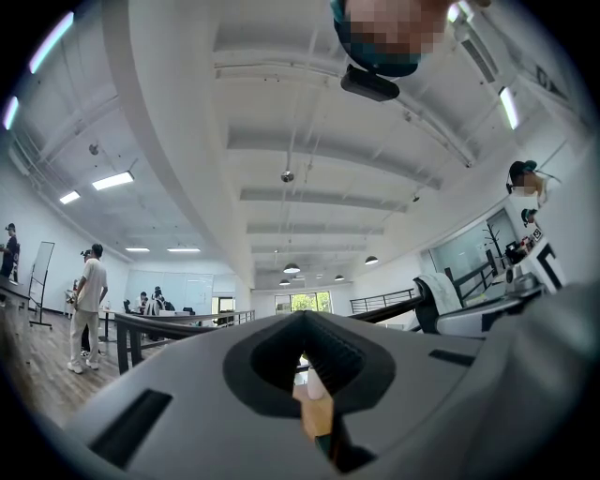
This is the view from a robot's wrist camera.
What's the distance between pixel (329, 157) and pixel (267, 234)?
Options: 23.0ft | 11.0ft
11.0ft

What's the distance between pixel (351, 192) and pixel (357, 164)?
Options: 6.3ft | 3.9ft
3.9ft

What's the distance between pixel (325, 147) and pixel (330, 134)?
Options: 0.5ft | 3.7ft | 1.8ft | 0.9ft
0.9ft

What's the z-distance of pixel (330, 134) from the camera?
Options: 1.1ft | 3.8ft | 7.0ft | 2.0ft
7.0ft

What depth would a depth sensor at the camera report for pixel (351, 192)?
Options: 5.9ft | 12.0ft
12.0ft

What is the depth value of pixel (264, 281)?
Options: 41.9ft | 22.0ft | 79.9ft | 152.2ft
22.0ft

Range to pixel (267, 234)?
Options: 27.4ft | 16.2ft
16.2ft

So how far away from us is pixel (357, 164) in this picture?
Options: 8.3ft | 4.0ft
8.3ft

